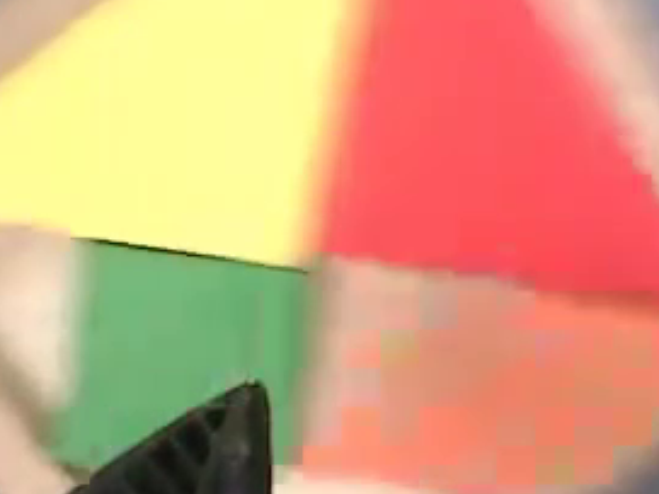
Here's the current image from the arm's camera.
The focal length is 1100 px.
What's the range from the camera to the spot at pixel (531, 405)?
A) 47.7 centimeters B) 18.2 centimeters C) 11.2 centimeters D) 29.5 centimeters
B)
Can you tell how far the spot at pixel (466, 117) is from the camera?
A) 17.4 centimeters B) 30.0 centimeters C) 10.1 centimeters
A)
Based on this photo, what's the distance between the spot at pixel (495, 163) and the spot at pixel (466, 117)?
0.9 centimeters.
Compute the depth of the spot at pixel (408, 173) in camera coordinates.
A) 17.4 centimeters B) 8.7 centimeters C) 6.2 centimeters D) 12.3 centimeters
A)
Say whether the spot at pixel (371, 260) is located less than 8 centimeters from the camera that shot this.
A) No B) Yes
A)
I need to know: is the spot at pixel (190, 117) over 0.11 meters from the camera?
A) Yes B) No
A)
